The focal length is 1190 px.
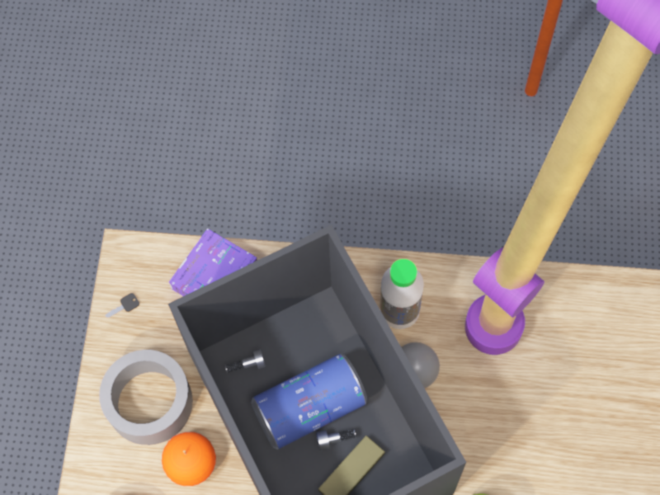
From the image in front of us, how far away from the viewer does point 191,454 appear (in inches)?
52.55

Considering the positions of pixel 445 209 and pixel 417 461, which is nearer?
pixel 417 461

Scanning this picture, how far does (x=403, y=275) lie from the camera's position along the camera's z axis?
52.50 inches

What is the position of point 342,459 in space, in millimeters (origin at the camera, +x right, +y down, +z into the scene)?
(15, 248, 1383)

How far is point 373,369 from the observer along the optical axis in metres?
1.424

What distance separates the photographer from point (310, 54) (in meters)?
2.665

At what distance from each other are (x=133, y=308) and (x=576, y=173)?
0.620m

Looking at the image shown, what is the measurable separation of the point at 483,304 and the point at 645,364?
0.224 meters

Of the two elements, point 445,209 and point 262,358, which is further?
point 445,209

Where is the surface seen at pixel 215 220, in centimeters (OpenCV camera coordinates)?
(-24.2, -5.7, 251.3)

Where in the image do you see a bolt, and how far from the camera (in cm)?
(247, 362), 141.3 cm

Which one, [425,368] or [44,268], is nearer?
[425,368]

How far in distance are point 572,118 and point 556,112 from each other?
1606 mm

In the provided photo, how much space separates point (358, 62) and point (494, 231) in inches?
19.75

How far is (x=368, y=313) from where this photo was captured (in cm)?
130.8

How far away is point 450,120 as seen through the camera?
2.593 m

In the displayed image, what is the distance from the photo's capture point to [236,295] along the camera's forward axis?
134.0 centimetres

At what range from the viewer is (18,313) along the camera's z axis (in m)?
2.441
